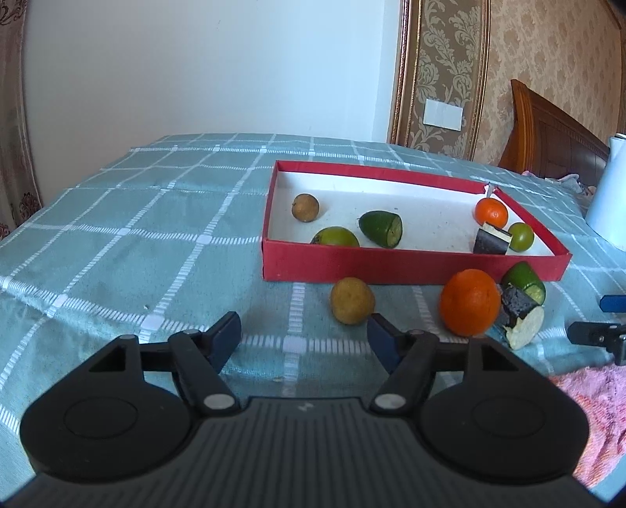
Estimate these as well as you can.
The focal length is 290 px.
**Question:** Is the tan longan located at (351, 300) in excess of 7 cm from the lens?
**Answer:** Yes.

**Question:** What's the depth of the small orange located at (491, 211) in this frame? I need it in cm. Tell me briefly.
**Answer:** Depth: 29.1 cm.

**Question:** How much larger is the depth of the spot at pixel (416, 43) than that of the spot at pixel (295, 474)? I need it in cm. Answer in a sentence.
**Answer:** The spot at pixel (416, 43) sits 64.4 cm further back.

